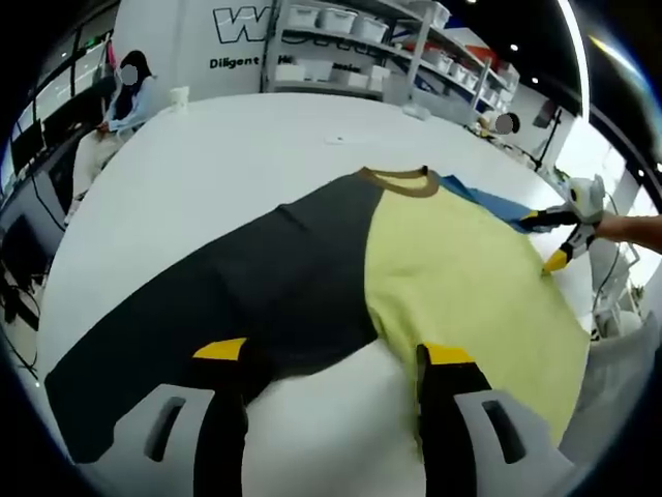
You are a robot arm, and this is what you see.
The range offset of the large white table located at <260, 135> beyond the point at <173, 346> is 0.24 m.
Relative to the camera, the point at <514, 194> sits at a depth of 0.46 m.
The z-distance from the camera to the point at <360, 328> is 0.14 m.
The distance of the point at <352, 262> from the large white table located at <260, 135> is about 0.32 m.
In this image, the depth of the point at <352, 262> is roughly 0.18 m.
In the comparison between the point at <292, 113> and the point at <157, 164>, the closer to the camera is the point at <157, 164>.
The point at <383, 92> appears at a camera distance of 1.63 m.
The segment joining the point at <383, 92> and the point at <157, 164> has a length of 2.03 m.
